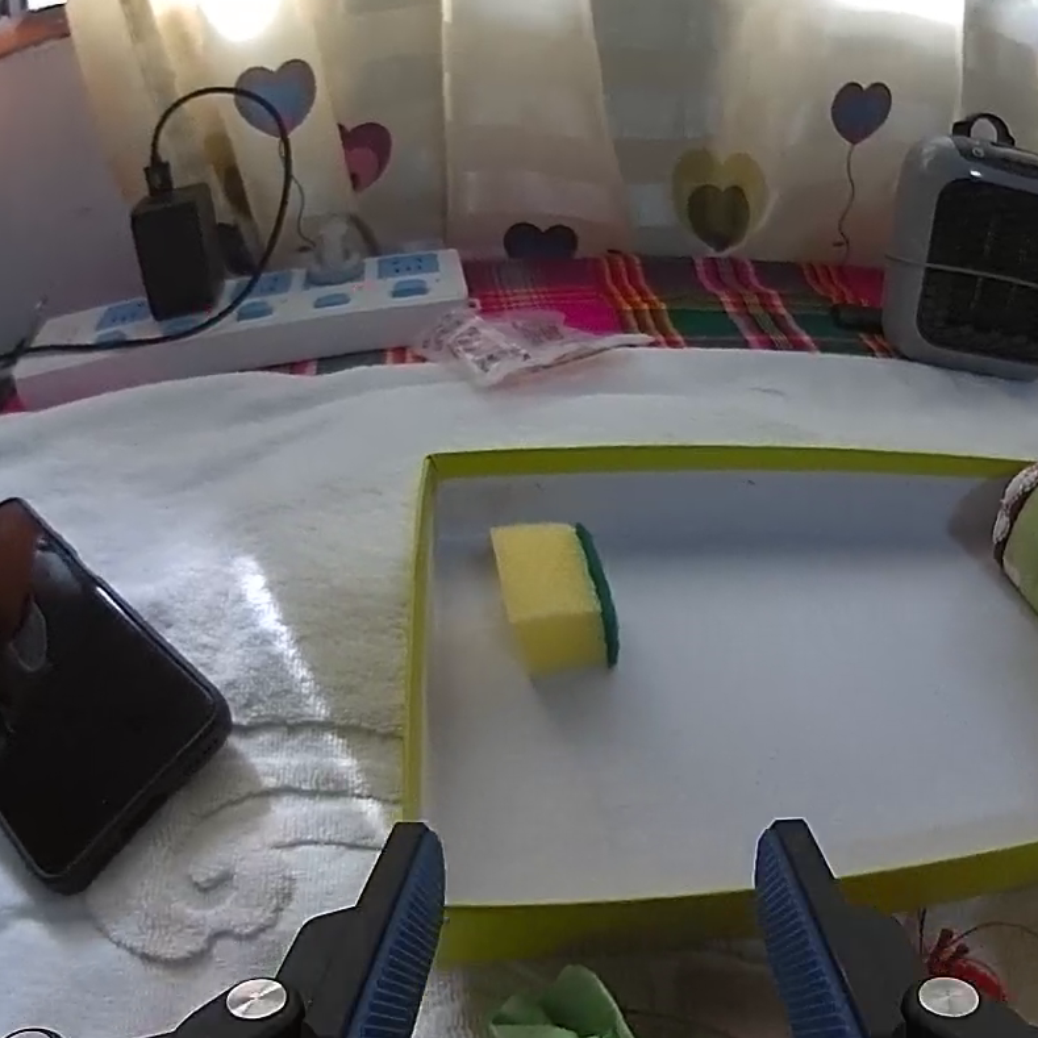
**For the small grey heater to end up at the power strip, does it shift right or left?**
left

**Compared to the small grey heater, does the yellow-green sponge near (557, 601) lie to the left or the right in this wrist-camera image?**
left

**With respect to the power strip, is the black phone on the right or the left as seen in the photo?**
left

